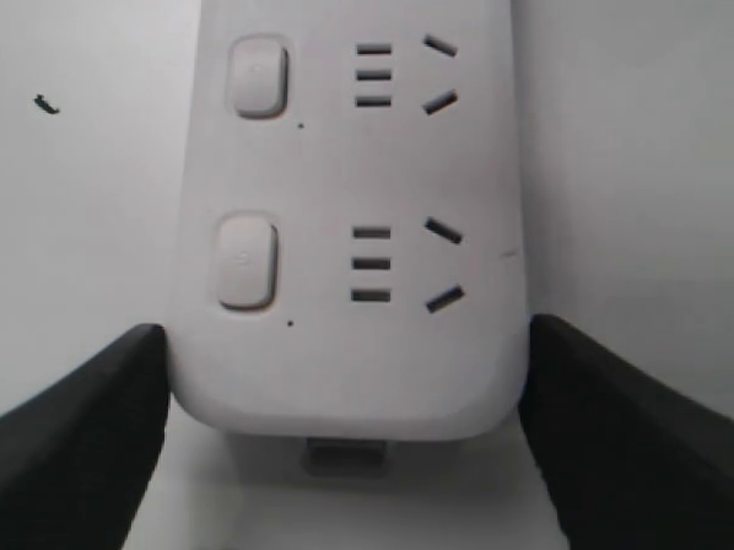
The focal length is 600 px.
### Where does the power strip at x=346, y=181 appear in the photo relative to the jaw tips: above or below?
The power strip at x=346, y=181 appears above the jaw tips in the photo.

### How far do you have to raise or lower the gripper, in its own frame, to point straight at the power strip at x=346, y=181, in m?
Go 0.038 m up.

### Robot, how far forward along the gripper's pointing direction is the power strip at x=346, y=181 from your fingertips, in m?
0.015 m in the pointing direction.

